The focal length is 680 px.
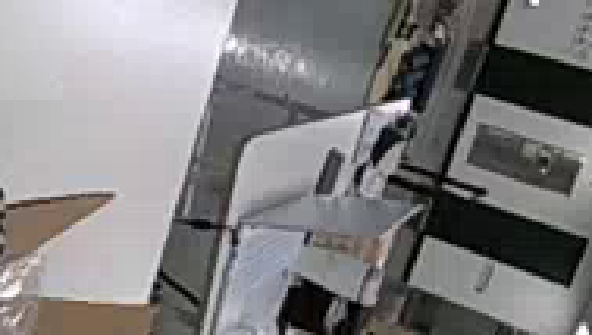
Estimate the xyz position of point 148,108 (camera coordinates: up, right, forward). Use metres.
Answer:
(0.045, -0.114, 0.524)

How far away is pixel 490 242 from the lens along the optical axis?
1019.7cm

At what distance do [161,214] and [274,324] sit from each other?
3.021ft

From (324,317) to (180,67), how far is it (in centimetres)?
113.2

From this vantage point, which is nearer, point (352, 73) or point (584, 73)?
point (352, 73)

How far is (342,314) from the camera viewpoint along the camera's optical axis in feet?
5.230

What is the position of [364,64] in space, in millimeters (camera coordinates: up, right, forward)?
(629, 420, 4262)

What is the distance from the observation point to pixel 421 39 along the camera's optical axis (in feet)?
16.756

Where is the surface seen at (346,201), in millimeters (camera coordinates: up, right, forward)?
(-70, 98, 1346)

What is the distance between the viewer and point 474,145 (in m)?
10.243

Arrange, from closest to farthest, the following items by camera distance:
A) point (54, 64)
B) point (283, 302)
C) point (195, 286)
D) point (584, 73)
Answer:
point (54, 64)
point (283, 302)
point (195, 286)
point (584, 73)

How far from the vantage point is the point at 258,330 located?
4.385 feet

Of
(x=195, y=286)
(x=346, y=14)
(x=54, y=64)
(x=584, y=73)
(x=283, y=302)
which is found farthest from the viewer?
(x=584, y=73)

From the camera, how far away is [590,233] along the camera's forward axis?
968.7 cm

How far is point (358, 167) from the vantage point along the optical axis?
1.729 meters

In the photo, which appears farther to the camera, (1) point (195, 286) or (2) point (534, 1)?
(2) point (534, 1)

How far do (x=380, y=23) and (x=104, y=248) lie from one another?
3908 millimetres

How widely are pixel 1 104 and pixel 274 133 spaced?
75.9 centimetres

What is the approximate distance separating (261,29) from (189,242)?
2.916 feet

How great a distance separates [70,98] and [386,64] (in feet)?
13.946

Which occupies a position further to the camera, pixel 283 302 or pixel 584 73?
pixel 584 73

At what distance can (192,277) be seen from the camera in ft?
8.995

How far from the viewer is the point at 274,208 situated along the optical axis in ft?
4.062
